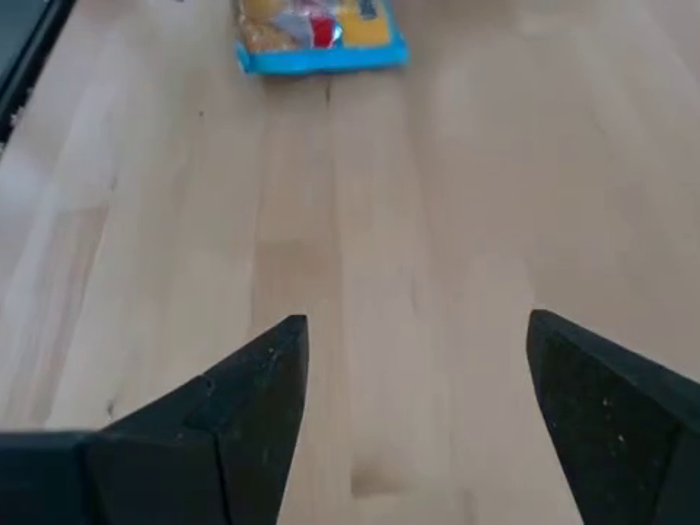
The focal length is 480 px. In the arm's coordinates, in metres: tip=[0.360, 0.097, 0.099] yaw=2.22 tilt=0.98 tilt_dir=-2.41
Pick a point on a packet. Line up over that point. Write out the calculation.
Packet: pixel (304, 37)
Where the gripper would land: (427, 455)
Offset right in the image: about -0.063 m
Offset up in the image: about 0.258 m
Image right, in the arm's axes = (cos(yaw), sin(yaw)) = (cos(2.22), sin(2.22)) = (-0.605, 0.797)
Image up, in the arm's axes = (-sin(yaw), cos(yaw)) = (-0.797, -0.605)
Move = offset right * image right + offset up * image up = -0.063 * (-0.605, 0.797) + 0.258 * (-0.797, -0.605) = (-0.168, -0.206) m
New position = tip + move = (0.360, 0.097) + (-0.168, -0.206) = (0.192, -0.109) m
Distance to move = sqrt((-0.168)^2 + (-0.206)^2) = 0.266 m
Lined up before the move (within 0.02 m)? 0.266 >= 0.02, so no
